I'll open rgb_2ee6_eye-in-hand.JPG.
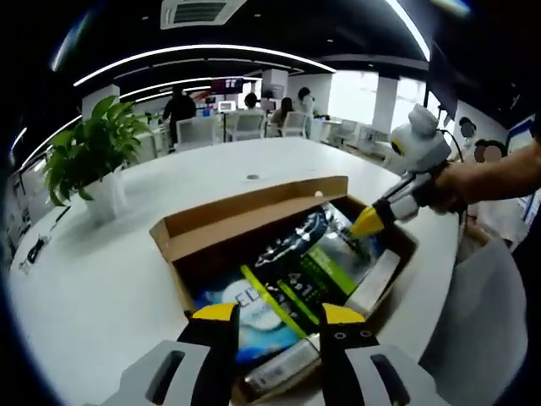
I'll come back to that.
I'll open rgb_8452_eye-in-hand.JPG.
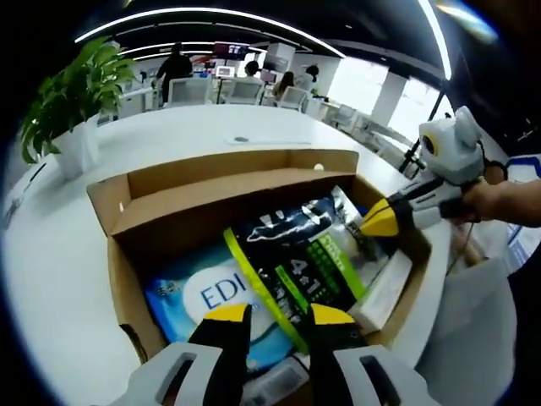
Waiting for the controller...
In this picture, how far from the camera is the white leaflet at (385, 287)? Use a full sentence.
The camera's distance to the white leaflet at (385, 287) comes out to 5.5 inches.

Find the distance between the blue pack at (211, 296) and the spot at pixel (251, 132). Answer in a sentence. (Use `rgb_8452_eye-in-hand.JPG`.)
The estimated distance from the spot at pixel (251, 132) to the blue pack at (211, 296) is 20.2 inches.

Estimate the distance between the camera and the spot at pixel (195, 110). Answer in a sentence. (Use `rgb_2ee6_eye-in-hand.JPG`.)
The camera is separated from the spot at pixel (195, 110) by 79.3 inches.

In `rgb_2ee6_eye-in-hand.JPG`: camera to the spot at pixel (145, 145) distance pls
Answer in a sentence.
The spot at pixel (145, 145) appears at a camera distance of 80.7 inches.

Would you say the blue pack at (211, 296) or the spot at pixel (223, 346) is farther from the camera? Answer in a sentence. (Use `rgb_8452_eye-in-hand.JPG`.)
Of the blue pack at (211, 296) and the spot at pixel (223, 346), the one farther from the camera is the blue pack at (211, 296).

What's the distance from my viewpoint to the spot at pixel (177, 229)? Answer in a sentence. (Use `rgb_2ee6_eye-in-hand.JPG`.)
The image puts the spot at pixel (177, 229) at a depth of 11.3 inches.

